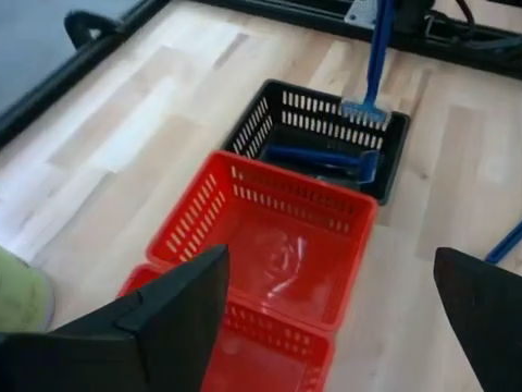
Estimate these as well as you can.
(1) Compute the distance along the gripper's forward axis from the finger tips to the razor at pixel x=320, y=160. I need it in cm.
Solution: 25.7 centimeters in the pointing direction.
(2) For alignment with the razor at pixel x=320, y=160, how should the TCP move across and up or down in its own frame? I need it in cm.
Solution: It's 0.9 centimeters right and 3.1 centimeters down.
